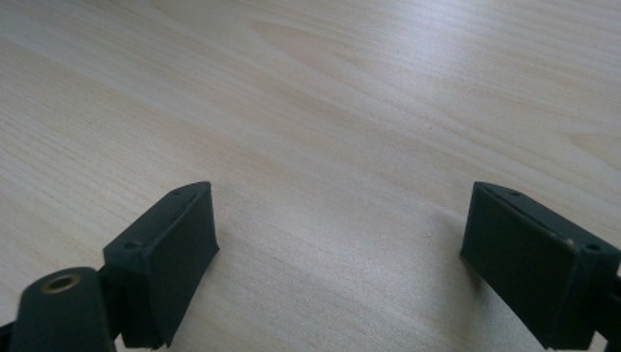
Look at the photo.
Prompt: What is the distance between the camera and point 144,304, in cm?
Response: 6.0 cm

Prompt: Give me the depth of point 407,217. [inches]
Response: 4.2 in

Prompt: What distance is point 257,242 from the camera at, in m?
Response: 0.103 m

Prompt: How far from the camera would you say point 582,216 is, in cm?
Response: 10.7 cm

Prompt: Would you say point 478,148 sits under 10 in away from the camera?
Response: yes

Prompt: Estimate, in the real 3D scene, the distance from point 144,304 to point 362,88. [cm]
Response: 11.1 cm

